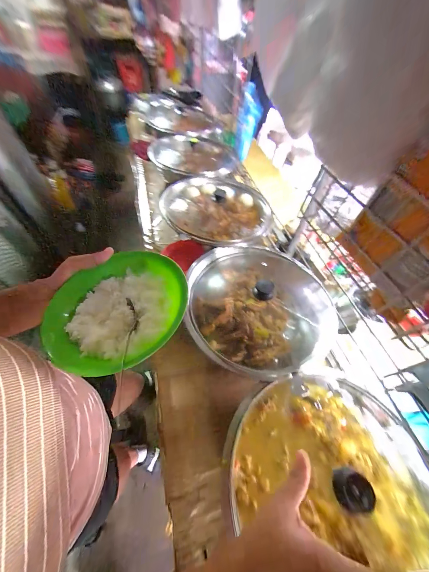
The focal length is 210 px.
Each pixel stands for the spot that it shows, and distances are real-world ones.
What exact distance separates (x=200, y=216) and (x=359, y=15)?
0.50 m

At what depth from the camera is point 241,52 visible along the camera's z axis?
1.18m

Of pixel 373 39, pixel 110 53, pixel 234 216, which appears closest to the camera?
pixel 373 39

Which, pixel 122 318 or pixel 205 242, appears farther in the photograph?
pixel 205 242

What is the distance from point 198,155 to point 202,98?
594 millimetres

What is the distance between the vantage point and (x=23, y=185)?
89.3 cm

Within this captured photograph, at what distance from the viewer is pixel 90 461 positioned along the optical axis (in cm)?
27.0

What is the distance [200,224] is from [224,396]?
0.47 m

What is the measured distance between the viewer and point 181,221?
24.76 inches

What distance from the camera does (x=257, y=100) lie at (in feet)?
2.67

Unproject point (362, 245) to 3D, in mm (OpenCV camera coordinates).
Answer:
(142, -38, 200)

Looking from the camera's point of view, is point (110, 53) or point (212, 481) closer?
point (212, 481)

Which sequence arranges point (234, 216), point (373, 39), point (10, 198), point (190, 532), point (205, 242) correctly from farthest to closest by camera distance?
point (10, 198) > point (234, 216) > point (205, 242) > point (190, 532) > point (373, 39)

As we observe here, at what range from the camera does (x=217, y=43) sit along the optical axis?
1074mm

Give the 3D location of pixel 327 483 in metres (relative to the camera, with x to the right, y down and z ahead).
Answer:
(0.174, 0.303, 0.322)

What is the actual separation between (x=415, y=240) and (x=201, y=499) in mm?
469

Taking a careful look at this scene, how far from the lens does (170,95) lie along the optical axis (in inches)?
42.87

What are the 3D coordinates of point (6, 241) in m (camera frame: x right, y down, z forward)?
(-0.799, -0.172, 0.806)

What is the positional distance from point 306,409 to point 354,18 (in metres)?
0.49

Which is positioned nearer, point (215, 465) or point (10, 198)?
point (215, 465)

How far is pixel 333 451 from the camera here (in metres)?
0.34

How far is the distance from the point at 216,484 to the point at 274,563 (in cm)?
20.9

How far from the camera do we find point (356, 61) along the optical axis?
22.0cm
